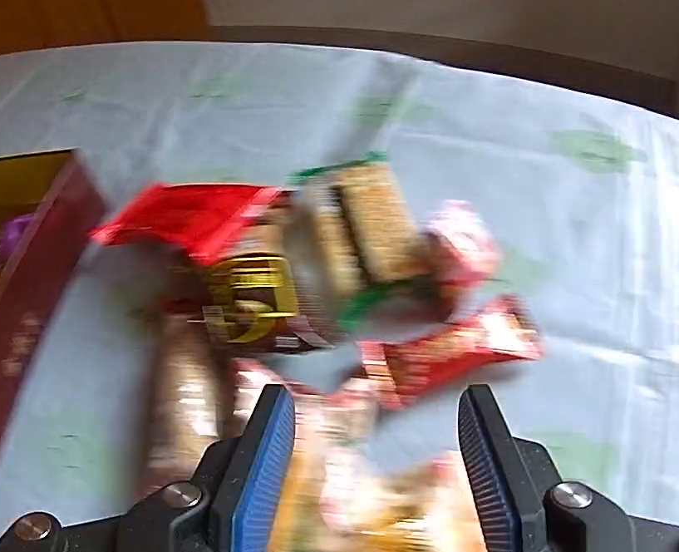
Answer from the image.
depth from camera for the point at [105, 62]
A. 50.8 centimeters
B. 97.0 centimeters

A

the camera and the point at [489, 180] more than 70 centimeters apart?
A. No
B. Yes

A

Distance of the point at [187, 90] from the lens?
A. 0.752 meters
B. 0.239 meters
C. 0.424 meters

C

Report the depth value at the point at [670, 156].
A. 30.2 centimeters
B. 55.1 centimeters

A

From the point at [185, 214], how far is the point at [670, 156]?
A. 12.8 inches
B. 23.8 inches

A

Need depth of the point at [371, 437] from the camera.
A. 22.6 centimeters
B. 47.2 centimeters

A

